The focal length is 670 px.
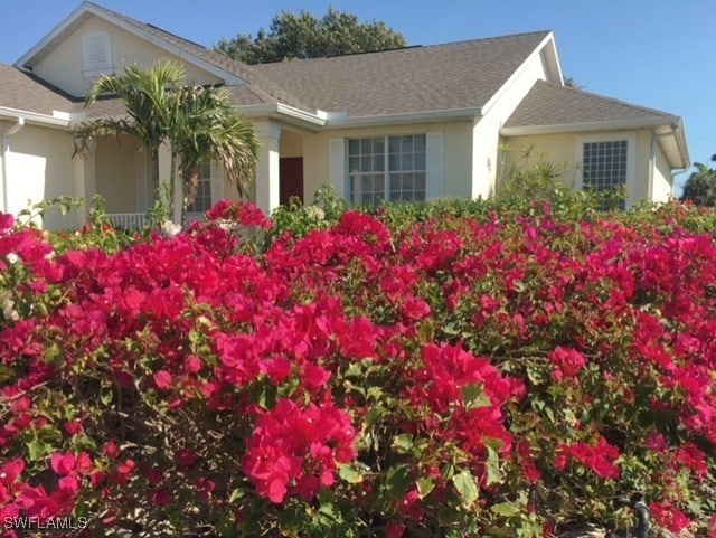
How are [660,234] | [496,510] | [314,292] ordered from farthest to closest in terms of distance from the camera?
[660,234], [314,292], [496,510]

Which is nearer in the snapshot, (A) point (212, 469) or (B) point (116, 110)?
(A) point (212, 469)

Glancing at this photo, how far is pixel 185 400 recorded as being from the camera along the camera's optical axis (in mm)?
1736

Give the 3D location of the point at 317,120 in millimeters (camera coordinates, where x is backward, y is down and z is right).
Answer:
(-13570, -3022, -829)

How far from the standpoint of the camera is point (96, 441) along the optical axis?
1976mm

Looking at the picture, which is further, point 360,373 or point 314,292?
point 314,292

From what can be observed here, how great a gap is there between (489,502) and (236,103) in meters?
11.9

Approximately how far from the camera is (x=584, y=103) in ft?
46.4

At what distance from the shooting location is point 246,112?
12.8m

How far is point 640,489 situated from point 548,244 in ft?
5.94

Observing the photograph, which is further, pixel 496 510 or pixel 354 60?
pixel 354 60

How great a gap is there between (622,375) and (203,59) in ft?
44.1

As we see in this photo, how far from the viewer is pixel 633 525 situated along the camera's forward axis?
2.42 m

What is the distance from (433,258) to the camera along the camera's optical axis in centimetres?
316

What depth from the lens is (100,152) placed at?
15.3 m

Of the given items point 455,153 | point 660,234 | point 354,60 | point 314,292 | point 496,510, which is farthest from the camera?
point 354,60

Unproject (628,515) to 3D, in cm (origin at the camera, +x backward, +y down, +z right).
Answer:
(-241, 89, 98)

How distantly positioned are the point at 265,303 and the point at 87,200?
529 inches

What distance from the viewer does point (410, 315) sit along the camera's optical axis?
2395 millimetres

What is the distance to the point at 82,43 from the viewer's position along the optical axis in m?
15.1

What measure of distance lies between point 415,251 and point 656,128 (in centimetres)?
1141

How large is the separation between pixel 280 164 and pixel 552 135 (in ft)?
20.9

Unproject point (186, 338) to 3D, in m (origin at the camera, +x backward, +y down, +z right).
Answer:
(-1.90, 0.20, -0.49)
